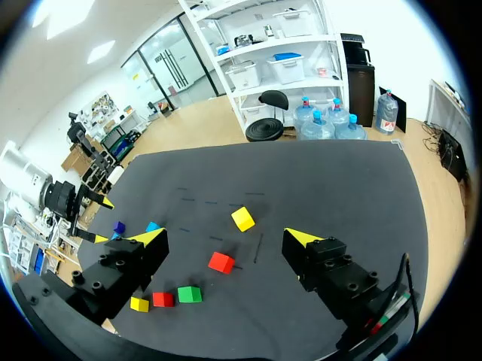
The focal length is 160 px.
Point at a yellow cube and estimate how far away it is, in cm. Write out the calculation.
Location: (243, 219)
Edges: (237, 210), (248, 228)
Span in pixels = √((248 − 237)² + (228 − 210)²) = 21 px
Physical span ≈ 4.0 cm
Distance = focal length × physical span ÷ span in pixels = 160 × 4.0 ÷ 21 = 30.5 cm
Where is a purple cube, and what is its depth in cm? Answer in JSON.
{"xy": [119, 227], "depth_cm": 40.9}
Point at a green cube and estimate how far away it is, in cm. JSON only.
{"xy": [190, 295], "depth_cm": 20.7}
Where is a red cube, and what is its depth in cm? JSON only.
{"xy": [221, 262], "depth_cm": 23.4}
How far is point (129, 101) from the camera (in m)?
3.939
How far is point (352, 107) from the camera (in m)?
1.114
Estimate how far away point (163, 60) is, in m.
2.961
